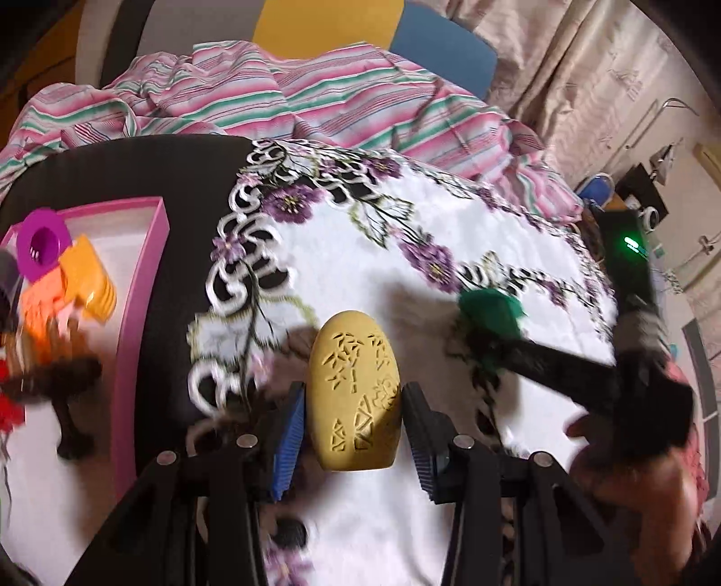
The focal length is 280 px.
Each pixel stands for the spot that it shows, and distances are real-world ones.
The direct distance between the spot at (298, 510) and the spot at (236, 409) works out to 6.0 cm.
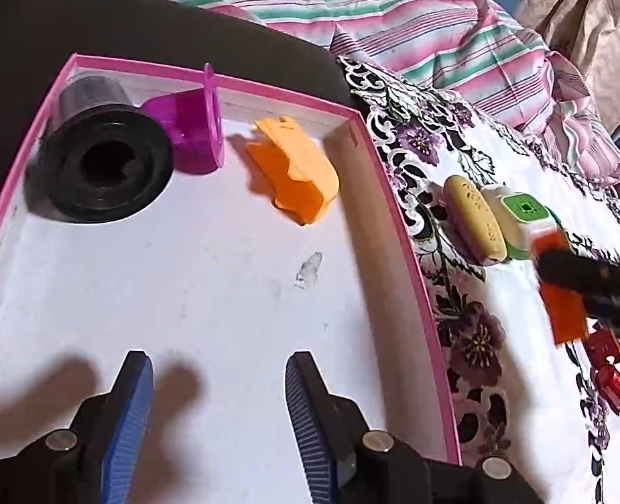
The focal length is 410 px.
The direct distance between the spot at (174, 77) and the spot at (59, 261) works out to 13.0 cm.
